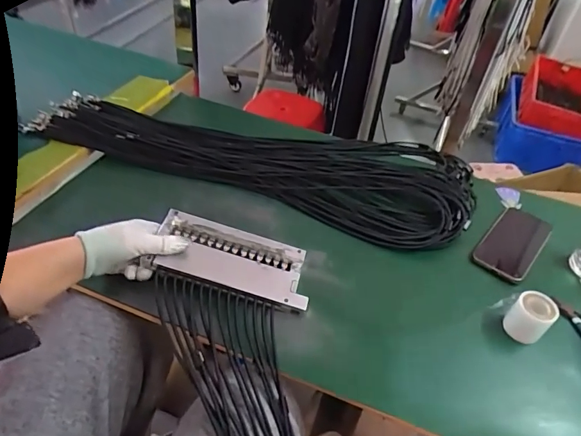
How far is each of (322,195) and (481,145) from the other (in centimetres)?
180.8

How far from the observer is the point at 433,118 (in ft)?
7.16

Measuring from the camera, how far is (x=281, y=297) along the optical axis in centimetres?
55.2

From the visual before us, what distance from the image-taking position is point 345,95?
138.3cm

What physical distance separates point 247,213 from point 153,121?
0.26m

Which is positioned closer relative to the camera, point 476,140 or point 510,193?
point 510,193

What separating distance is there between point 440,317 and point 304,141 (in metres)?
0.41

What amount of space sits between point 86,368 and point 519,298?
0.54 meters

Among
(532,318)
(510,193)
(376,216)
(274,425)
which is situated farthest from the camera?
(510,193)

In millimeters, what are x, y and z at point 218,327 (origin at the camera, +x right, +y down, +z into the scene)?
(-88, 135, 537)

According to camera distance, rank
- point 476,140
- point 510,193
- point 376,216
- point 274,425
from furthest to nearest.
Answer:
point 476,140, point 510,193, point 376,216, point 274,425

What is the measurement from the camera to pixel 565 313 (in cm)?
58.8

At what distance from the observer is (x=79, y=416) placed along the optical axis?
0.52 metres

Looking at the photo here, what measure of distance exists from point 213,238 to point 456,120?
1180mm

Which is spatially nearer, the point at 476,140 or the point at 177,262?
the point at 177,262

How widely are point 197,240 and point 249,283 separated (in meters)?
0.10

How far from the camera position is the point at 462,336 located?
0.56m

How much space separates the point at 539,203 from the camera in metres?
0.74

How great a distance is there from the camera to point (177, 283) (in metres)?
0.56

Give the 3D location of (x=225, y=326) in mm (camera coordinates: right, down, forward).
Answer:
(-81, 134, 538)

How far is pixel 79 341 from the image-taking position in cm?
52.9

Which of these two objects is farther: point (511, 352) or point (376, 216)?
point (376, 216)

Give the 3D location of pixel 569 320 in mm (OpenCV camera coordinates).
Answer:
(375, 138, 585)
